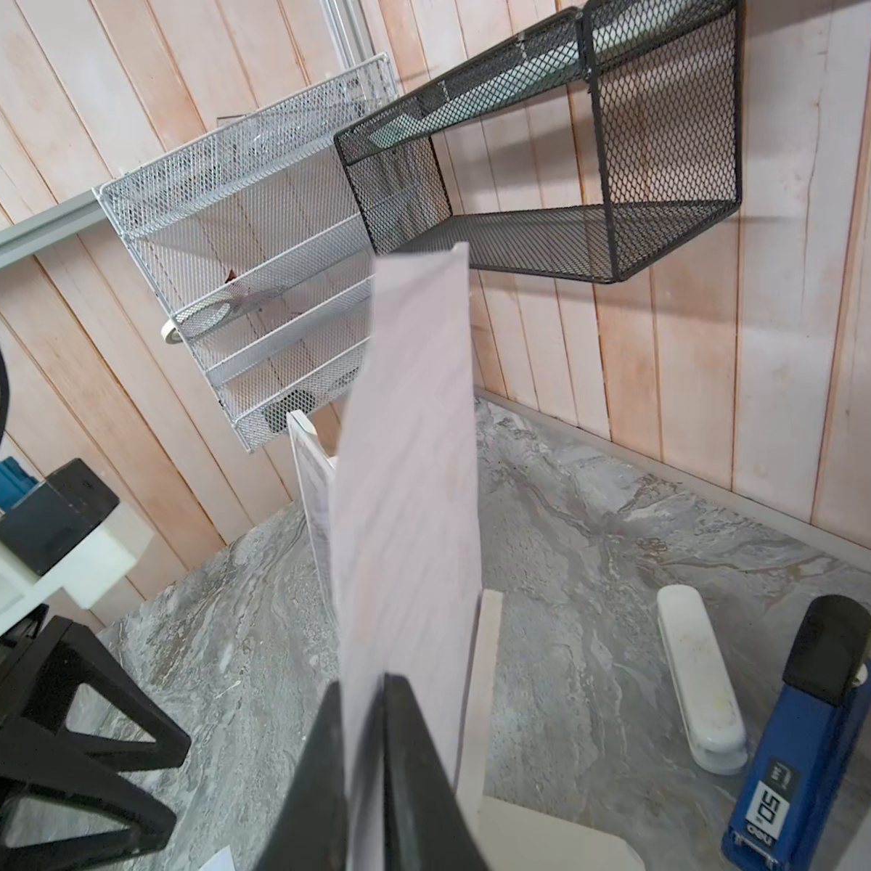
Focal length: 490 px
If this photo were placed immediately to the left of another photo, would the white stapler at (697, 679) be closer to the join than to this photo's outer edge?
yes
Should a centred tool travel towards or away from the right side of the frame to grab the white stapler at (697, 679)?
towards
